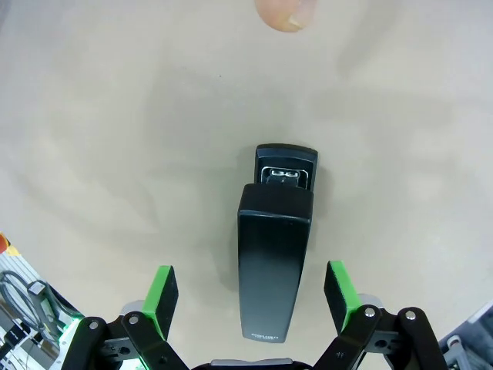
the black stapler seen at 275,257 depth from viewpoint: 4.3in.
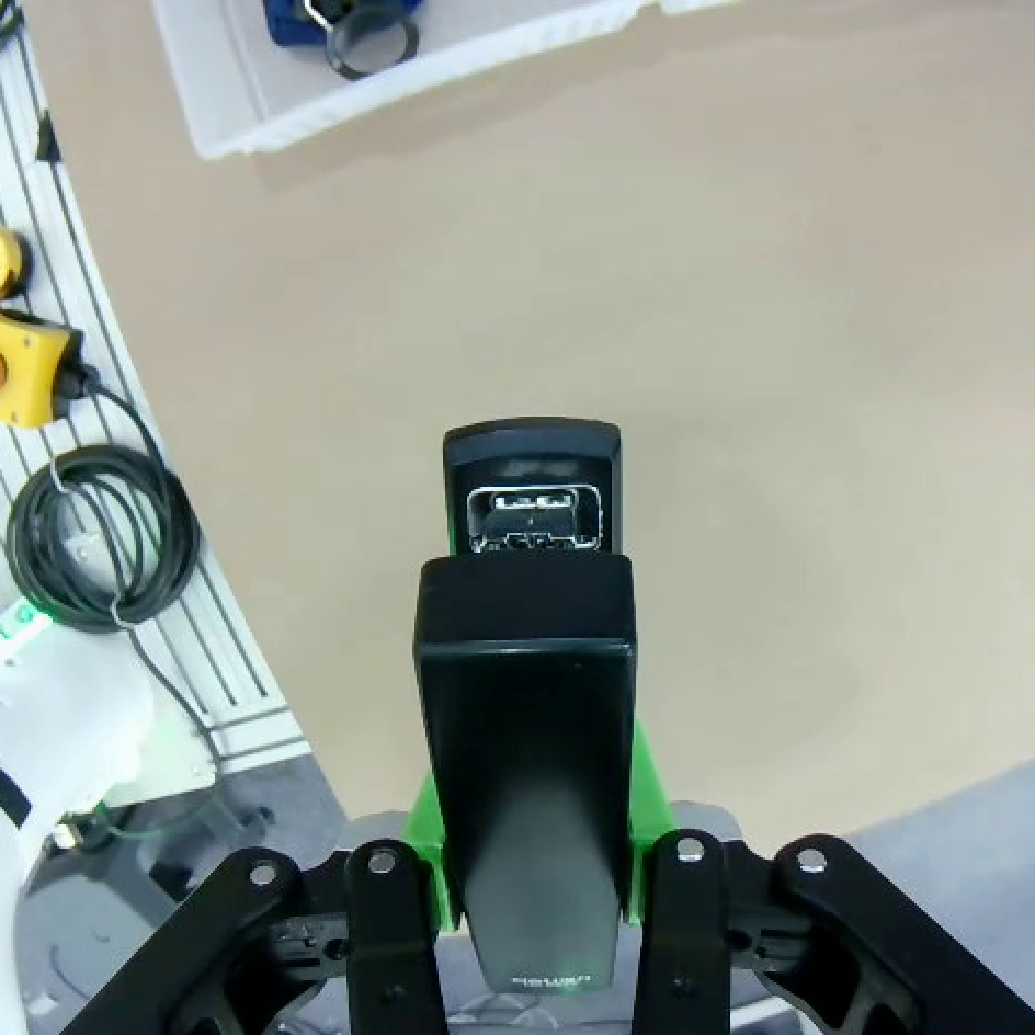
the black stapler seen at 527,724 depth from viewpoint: 3.8in.
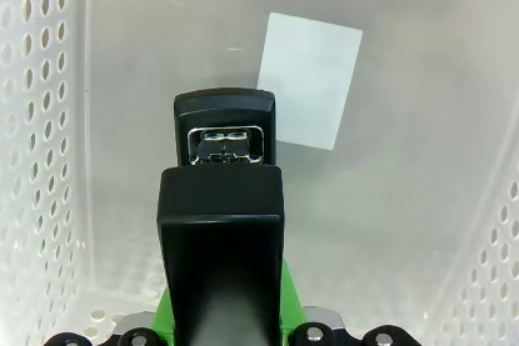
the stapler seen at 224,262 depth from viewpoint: 3.8in.
